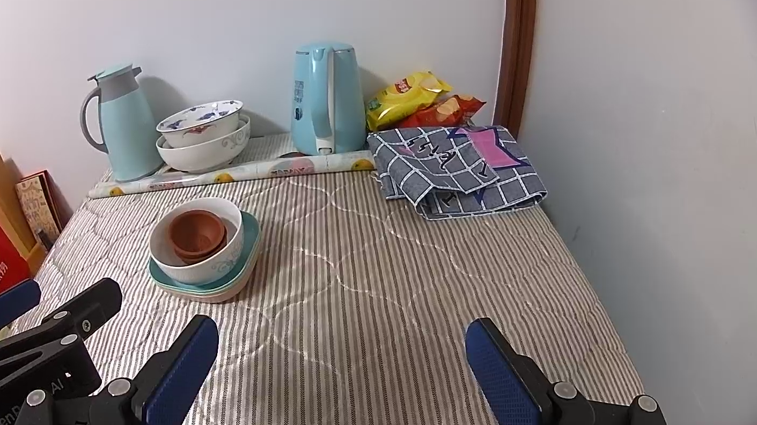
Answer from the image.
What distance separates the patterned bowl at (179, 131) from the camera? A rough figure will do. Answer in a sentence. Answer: I'd say 51 cm.
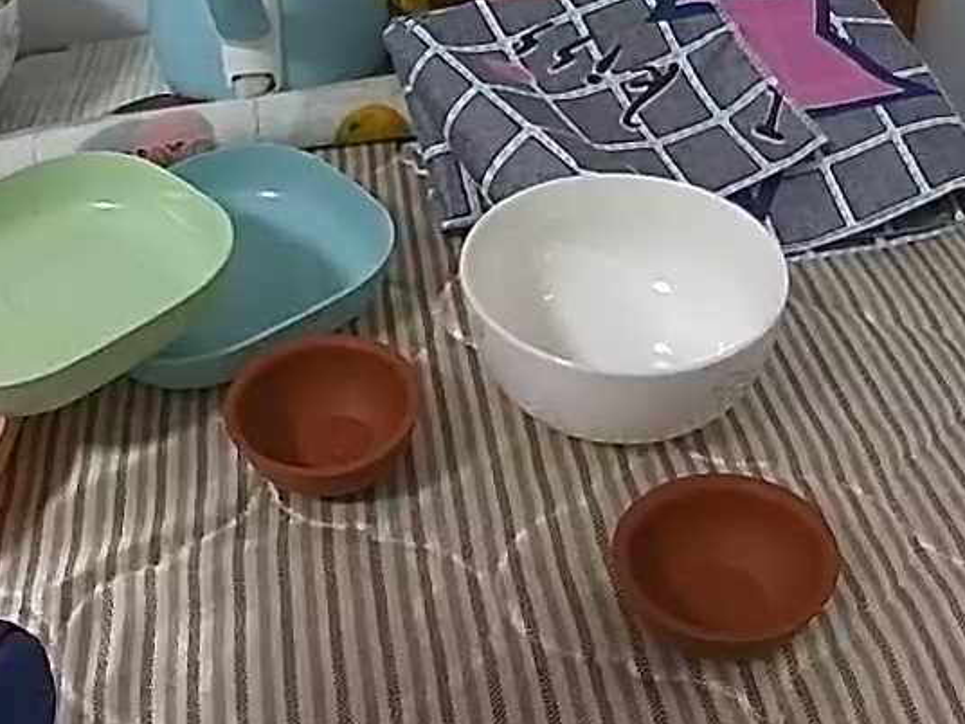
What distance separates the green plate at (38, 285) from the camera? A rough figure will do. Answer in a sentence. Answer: I'd say 44 cm.
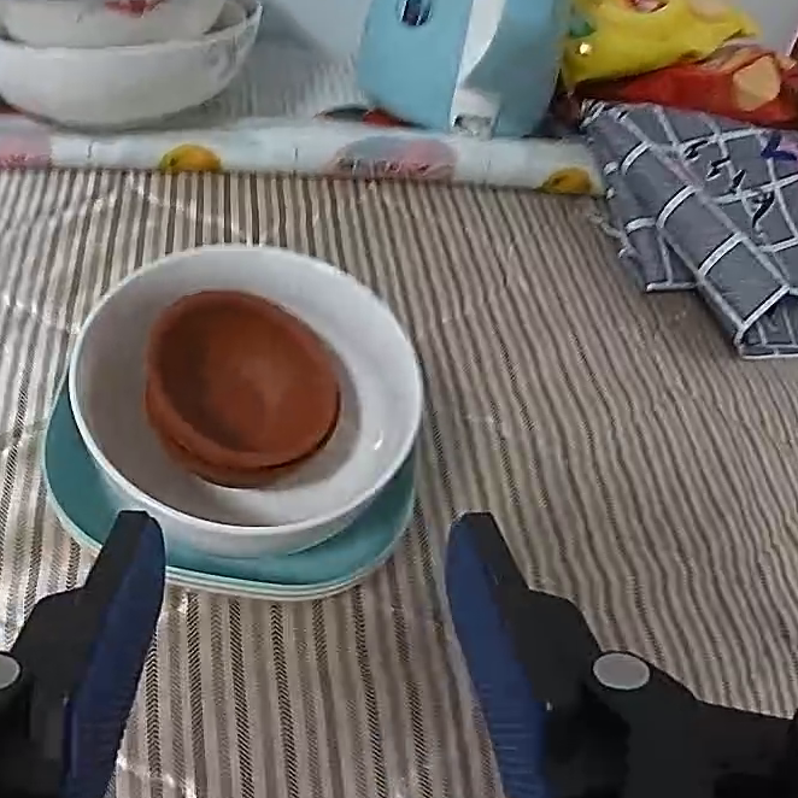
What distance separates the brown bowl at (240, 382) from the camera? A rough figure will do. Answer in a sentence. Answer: I'd say 28 cm.
